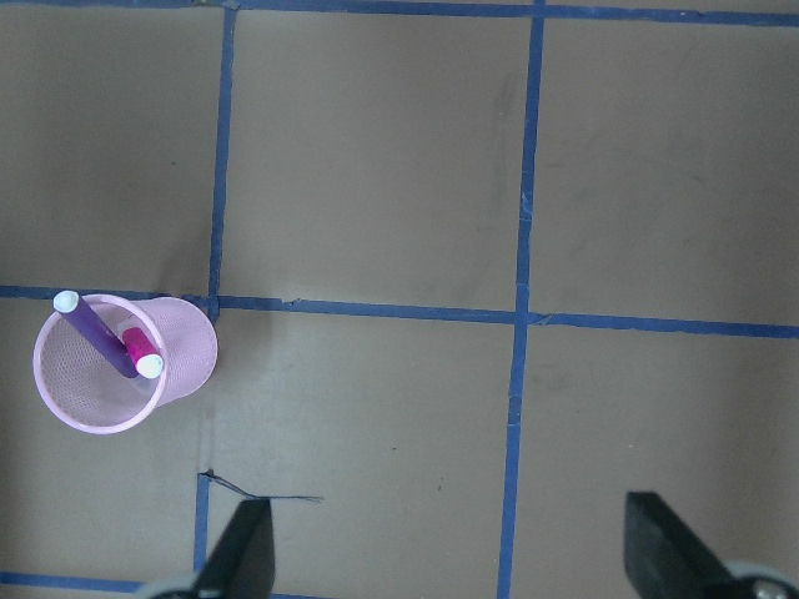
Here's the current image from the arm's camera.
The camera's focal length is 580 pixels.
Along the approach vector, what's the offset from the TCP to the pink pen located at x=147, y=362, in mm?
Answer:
about 198 mm
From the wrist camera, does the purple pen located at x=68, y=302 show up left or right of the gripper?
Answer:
left
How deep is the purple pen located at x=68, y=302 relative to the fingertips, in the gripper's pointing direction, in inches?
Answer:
about 6.2 in
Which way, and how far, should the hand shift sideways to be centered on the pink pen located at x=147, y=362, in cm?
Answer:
left 16.9 cm
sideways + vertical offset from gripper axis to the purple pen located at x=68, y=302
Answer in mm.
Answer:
left 192 mm; up 39 mm
